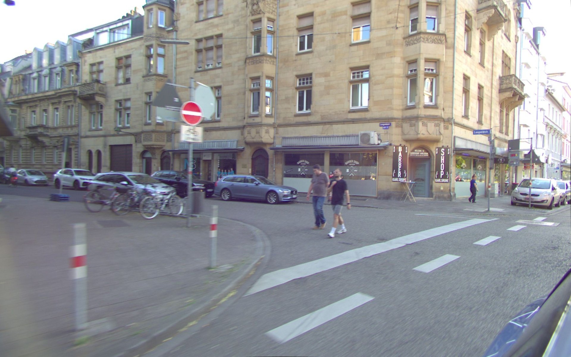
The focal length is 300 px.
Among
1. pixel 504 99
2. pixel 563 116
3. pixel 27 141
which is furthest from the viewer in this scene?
pixel 563 116

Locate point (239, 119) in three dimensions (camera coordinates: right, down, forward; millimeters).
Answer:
(-3066, -3886, 21413)

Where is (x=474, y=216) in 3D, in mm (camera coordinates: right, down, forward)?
(7542, 1543, 11553)

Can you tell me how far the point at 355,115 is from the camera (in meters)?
17.7

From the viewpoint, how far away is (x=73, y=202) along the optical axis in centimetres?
1332

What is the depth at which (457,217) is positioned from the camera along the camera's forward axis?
1083 cm

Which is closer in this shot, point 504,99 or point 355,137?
point 355,137

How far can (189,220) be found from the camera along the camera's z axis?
8.93 metres

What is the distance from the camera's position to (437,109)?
1623 centimetres

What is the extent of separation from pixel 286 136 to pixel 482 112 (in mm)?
14082

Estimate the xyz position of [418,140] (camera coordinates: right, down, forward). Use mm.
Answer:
(7731, -1902, 16725)

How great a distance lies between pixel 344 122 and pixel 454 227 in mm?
10511

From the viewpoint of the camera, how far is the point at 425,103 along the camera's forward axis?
16.2 meters

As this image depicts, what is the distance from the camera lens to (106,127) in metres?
28.1

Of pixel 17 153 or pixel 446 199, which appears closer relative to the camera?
pixel 446 199

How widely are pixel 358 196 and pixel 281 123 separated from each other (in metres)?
6.86

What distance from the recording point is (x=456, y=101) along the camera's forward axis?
57.4 ft

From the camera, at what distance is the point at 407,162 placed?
16.9m

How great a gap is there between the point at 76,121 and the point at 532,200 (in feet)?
123

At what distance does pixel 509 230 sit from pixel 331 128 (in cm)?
1140

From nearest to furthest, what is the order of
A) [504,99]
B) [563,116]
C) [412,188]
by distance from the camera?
[412,188]
[504,99]
[563,116]

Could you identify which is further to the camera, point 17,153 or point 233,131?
point 17,153

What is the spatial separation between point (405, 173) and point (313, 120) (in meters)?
6.31
